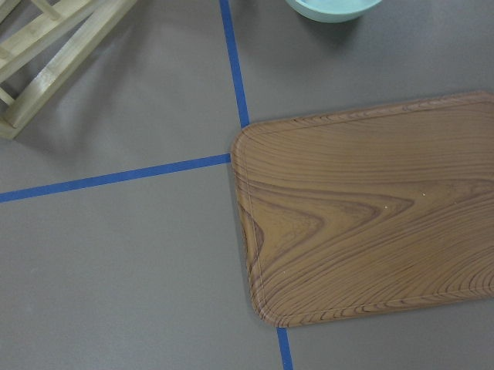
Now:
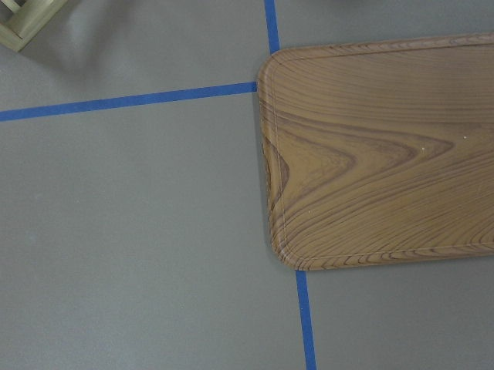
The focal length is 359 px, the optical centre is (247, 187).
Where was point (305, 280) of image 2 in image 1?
[286, 335]
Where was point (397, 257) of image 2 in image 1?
[369, 309]
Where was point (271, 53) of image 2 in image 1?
[241, 128]
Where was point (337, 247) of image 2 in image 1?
[313, 303]
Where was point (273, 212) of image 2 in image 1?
[251, 274]
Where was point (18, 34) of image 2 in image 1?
[13, 125]
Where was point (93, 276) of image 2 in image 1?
[87, 343]
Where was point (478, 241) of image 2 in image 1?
[445, 290]
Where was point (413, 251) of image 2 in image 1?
[384, 304]
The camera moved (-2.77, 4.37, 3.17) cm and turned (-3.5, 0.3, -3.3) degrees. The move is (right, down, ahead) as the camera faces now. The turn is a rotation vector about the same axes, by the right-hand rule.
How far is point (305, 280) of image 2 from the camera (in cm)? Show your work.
Same point in image 1: (286, 335)
Lens distortion: small
Without the rotation = (286, 335) rotated by (3.5, -0.3, 3.3) degrees = (275, 312)
Parallax in y = 312 − 280 = 32 px
Pixels from centre = 312 − 187 = 125 px
Depth = (focal length × move down − pixels from centre × move ahead) ÷ parallax = (359 × 4.37 − 125 × 3.17) ÷ 32 = (1568.83 − 396.25) ÷ 32 = 1172.58 ÷ 32 = 36.6 cm
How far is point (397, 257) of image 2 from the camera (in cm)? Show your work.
Same point in image 1: (369, 309)
Lens distortion: small
Without the rotation = (369, 309) rotated by (3.5, -0.3, 3.3) degrees = (358, 291)
Parallax in x = 358 − 397 = -39 px
Pixels from centre = 358 − 247 = 111 px
Depth = (focal length × move right − pixels from centre × move ahead) ÷ parallax = (359 × (-2.77) − 111 × 3.17) ÷ (-39) = (-994.43 − 351.87) ÷ (-39) = -1346.3 ÷ (-39) = 34.5 cm
